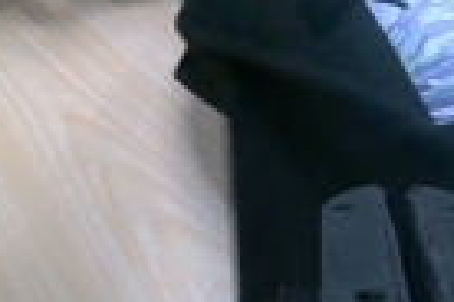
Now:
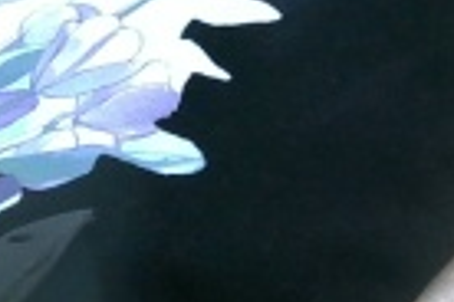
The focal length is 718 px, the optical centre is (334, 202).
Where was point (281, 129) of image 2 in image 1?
out of view
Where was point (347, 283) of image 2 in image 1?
out of view
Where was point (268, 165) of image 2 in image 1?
out of view
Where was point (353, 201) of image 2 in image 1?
out of view
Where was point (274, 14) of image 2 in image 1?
out of view
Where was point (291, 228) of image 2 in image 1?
out of view
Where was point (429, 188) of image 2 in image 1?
out of view
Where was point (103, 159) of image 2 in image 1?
out of view
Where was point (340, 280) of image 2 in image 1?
out of view
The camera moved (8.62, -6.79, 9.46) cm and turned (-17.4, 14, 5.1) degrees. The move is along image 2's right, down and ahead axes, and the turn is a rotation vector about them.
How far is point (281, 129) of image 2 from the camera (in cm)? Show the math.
Match in image 1: out of view, so can't triangulate
Estimated depth ~ 11.8 cm
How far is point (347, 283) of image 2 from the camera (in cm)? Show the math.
Match in image 1: out of view, so can't triangulate
Estimated depth ~ 10.3 cm
